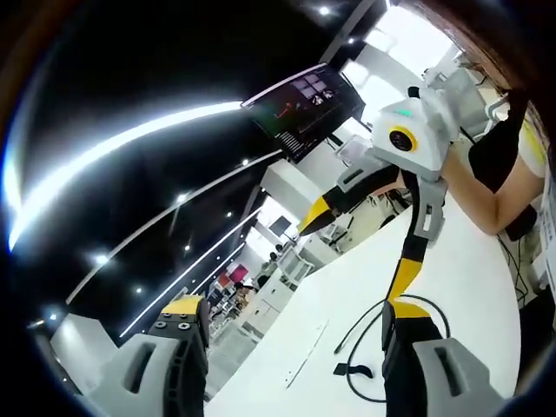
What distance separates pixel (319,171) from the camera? 525.2 cm
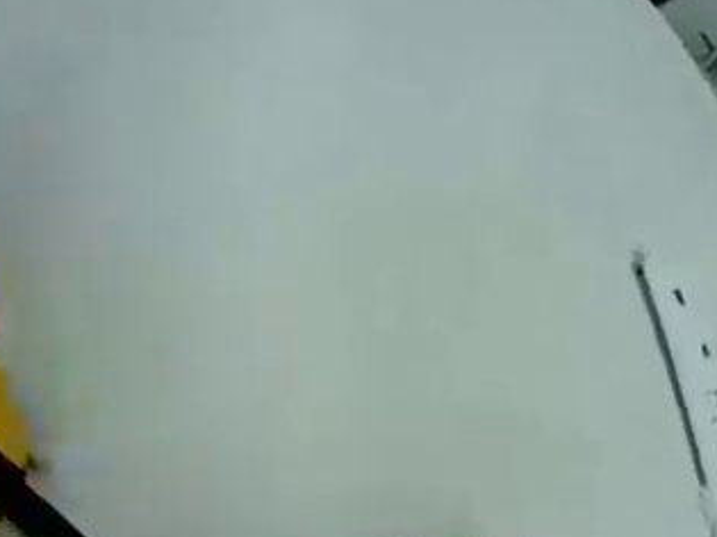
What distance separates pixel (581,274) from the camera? 18.6 cm
